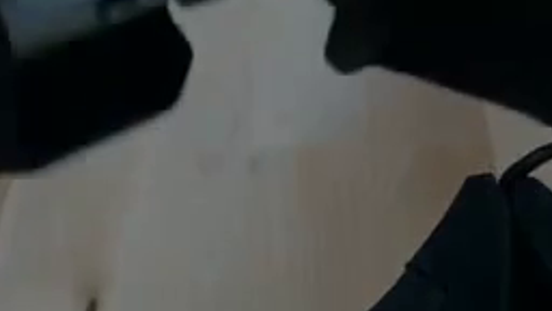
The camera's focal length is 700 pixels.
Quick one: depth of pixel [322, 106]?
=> 10.4 inches
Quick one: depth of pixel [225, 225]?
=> 9.7 inches
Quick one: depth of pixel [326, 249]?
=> 9.2 inches
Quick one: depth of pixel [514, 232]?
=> 3.2 inches
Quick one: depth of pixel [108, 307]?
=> 9.5 inches
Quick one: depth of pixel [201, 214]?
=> 9.9 inches
